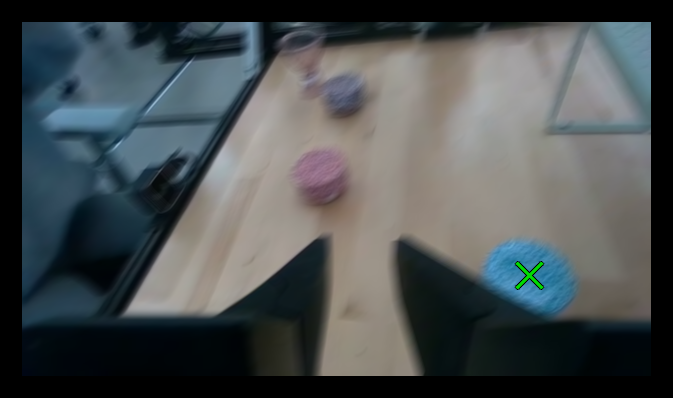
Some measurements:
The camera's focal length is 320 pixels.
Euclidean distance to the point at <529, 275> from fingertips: 19.9cm
